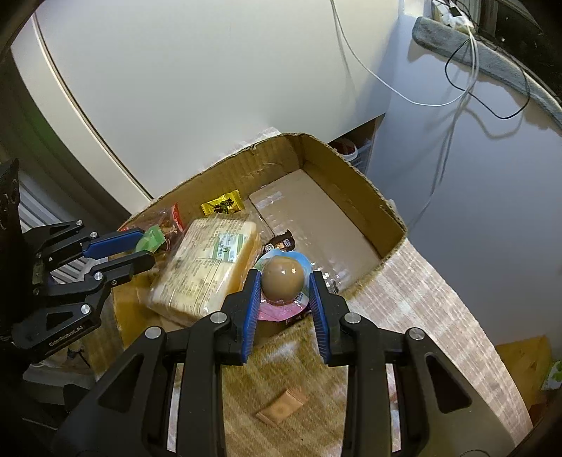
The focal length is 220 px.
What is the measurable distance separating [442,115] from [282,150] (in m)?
0.454

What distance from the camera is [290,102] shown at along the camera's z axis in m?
0.340

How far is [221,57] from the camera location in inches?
8.48

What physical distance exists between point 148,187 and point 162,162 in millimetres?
49

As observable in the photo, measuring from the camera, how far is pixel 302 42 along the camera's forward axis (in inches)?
10.02

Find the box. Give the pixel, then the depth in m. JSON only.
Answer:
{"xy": [354, 186], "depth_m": 0.199}

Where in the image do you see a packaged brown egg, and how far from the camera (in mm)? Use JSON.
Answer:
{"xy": [282, 280], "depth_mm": 115}

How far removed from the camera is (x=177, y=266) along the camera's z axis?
0.599 feet

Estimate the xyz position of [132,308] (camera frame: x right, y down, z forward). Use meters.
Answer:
(-0.154, 0.089, 0.170)

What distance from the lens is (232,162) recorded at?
8.89 inches

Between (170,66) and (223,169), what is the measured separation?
0.507 ft

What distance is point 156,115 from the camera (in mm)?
221

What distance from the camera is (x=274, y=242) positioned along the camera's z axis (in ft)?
0.693

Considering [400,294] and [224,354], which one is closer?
[224,354]

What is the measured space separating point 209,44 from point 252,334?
302mm

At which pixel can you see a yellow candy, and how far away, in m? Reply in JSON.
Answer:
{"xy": [222, 206], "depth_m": 0.242}

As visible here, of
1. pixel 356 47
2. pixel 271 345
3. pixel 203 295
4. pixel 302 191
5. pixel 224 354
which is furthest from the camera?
pixel 356 47

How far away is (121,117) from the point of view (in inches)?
7.44

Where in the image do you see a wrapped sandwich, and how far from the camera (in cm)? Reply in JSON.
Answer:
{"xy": [207, 262], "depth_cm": 17.9}

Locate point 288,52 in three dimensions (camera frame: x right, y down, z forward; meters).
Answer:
(0.010, -0.261, 0.259)

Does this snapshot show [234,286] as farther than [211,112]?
No

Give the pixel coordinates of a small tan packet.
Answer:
(281, 410)
